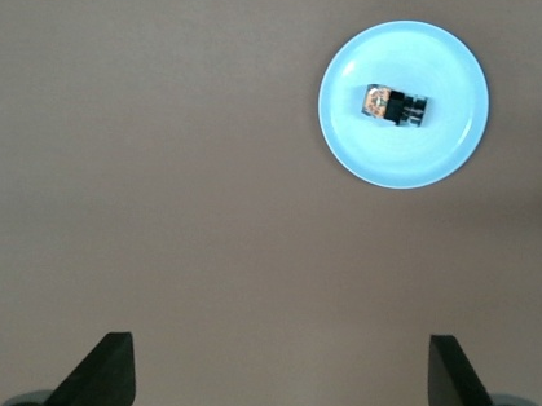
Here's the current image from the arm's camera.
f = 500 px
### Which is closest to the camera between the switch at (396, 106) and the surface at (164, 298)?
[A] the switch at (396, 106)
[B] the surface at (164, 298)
A

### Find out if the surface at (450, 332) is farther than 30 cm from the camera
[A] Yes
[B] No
A

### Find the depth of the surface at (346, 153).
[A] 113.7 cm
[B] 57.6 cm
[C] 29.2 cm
B

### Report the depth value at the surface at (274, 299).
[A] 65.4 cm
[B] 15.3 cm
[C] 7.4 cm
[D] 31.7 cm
A

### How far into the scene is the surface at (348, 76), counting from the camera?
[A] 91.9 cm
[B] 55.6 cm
B

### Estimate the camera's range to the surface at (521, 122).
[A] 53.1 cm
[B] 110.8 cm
A

